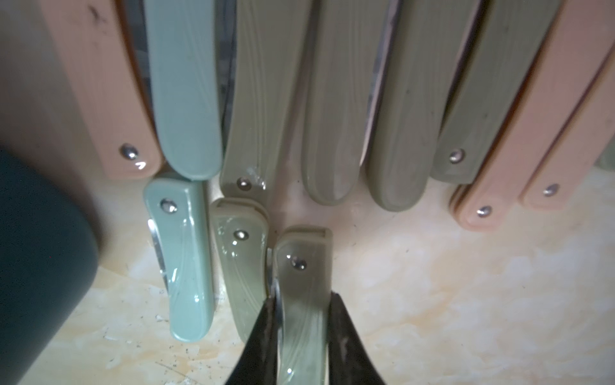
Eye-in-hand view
Q1. Please compare the spot at pixel (345, 66) and the spot at pixel (206, 367) and say which is nearer to the camera. Answer in JSON.
A1. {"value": "spot at pixel (345, 66)"}

Q2. So how far away from us is the green fruit knife at (301, 267) in this picture, in cm? Roughly is fine. Answer in JSON.
A2. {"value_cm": 8}

Q3. So how far away from us is the spot at pixel (306, 206) in this picture, in cm? Roughly is fine. Answer in JSON.
A3. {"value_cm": 10}

Q4. How distant is the spot at pixel (345, 66) from the green fruit knife at (301, 267), in cm? Roughly is fine. Answer in JSON.
A4. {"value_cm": 7}

Q5. Report the depth value at the spot at pixel (466, 157). (in cm) Roughly is fine. Answer in JSON.
A5. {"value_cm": 8}

Q6. Please give distance of the spot at pixel (463, 269) from the spot at pixel (206, 367). (in cm) Roughly is fine. Answer in JSON.
A6. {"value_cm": 18}

Q7. Estimate how far from the lens the spot at pixel (463, 269) is. (in cm) Roughly is fine. Answer in JSON.
A7. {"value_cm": 12}

